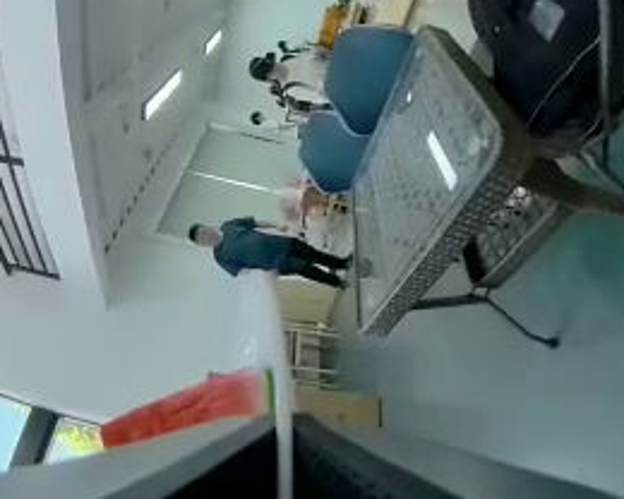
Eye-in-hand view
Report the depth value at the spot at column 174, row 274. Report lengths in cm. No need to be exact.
Roughly 435 cm.
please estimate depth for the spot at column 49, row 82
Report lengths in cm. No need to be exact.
It's about 196 cm away.
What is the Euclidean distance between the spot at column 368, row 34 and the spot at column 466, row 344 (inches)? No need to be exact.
They're about 51 in apart.
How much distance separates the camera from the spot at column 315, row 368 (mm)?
3255 mm.
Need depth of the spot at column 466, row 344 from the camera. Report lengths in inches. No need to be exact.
Around 57 in.
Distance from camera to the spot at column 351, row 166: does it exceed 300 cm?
No
